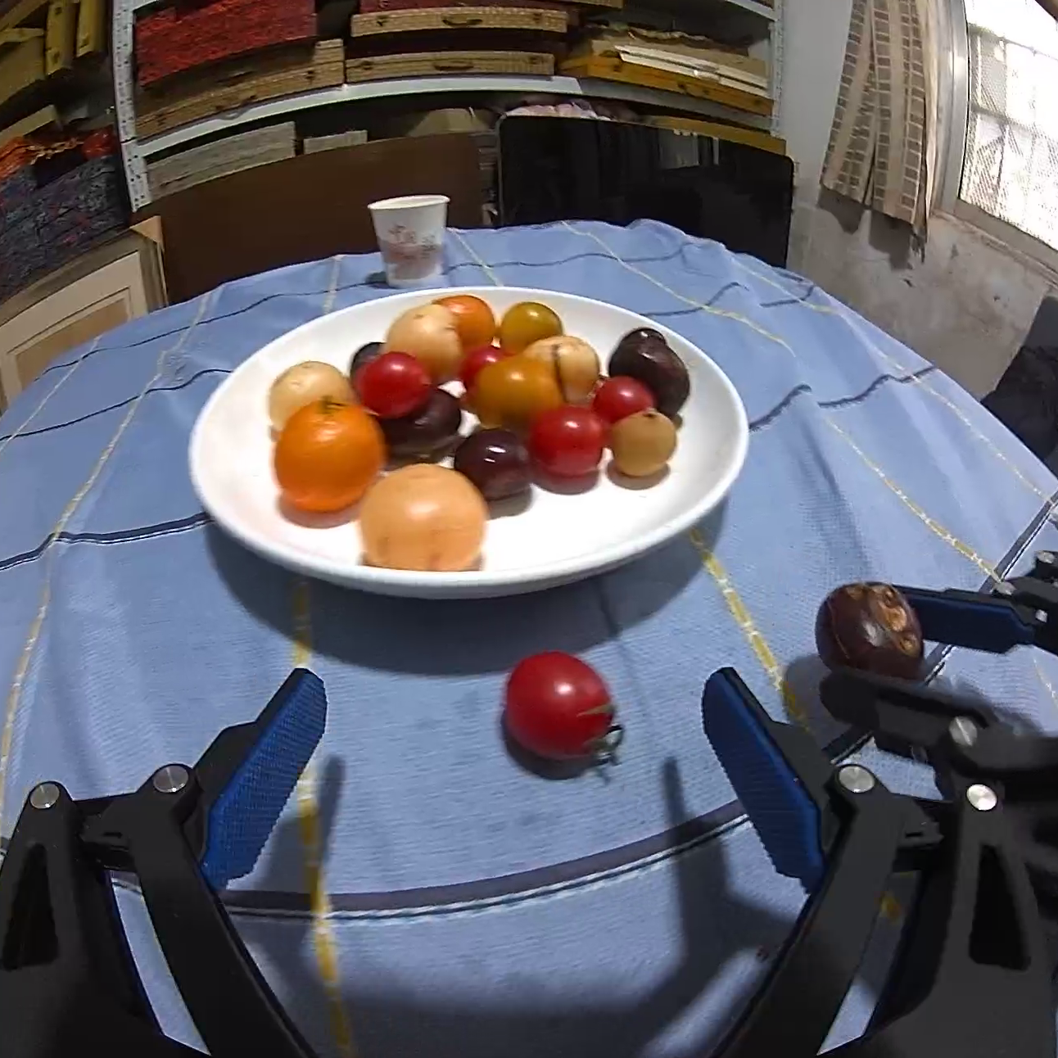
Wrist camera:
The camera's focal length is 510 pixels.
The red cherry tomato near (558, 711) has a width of 2.9 cm.
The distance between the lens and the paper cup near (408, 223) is 37.2 cm.
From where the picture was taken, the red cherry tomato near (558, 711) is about 12.4 cm away.
